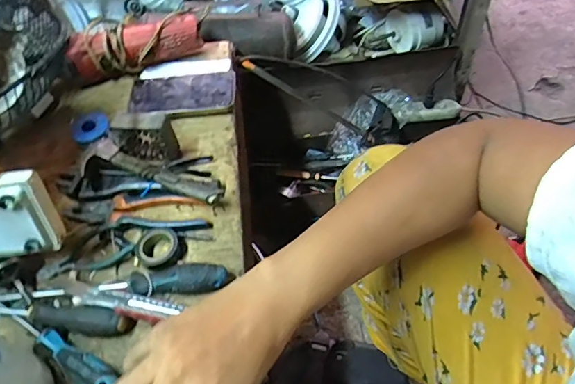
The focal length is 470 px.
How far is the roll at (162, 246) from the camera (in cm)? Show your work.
Edge pixels: (135, 248), (184, 248)
Physical size across the view ≈ 6.1 cm
Size in the image = 184 - 135 = 49 px
Distance from the camera = focal length * physical size / size in the image = 470 * 6.1 / 49 = 58.5 cm
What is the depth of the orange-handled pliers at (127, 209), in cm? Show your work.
Edge pixels: (62, 205), (204, 205)
Physical size across the view ≈ 18.5 cm
Size in the image = 204 - 62 = 142 px
Distance from the camera = focal length * physical size / size in the image = 470 * 18.5 / 142 = 61.2 cm
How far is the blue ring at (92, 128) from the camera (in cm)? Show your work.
Edge pixels: (72, 136), (109, 119)
Physical size across the view ≈ 5.9 cm
Size in the image = sqrt((109 - 72)^2 + (136 - 119)^2) = 41 px
Distance from the camera = focal length * physical size / size in the image = 470 * 5.9 / 41 = 67.6 cm
